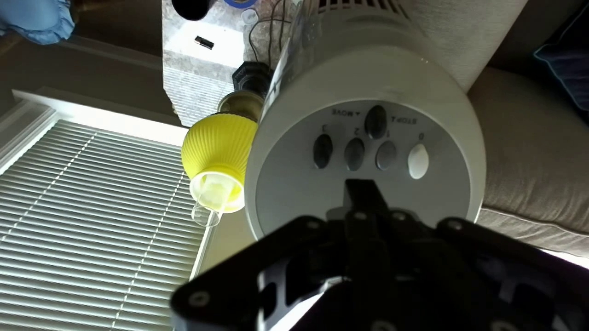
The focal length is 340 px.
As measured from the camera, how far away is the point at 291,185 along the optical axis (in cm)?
20.1

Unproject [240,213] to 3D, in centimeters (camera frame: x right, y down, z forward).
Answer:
(-16.8, 13.8, 100.7)

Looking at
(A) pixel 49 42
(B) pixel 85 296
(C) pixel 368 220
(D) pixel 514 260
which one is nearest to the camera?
(D) pixel 514 260

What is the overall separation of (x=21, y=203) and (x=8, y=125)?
0.991 feet

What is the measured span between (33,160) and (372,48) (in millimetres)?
1145

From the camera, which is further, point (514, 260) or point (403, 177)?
point (403, 177)

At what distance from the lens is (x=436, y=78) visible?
17.6 cm

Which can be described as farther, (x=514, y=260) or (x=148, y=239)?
(x=148, y=239)

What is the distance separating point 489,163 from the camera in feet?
2.635

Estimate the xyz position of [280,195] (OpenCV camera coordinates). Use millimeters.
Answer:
(-10, 17, 204)

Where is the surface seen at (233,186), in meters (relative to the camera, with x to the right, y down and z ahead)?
(-0.118, 0.036, 0.622)

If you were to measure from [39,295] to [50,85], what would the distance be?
2.520ft

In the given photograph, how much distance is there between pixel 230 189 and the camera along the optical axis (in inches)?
24.52

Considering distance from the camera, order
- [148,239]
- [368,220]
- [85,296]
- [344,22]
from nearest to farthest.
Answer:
1. [368,220]
2. [344,22]
3. [85,296]
4. [148,239]

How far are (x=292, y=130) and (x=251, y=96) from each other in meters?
0.634

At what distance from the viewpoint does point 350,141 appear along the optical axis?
0.187 m

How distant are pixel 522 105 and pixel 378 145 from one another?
2.972 ft

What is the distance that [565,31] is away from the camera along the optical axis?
79.2 cm

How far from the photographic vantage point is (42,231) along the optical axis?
2.758 feet

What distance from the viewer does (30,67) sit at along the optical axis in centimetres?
120.3

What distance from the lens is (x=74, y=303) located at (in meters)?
0.744

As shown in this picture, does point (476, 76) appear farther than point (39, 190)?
No

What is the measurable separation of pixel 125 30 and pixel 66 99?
474mm
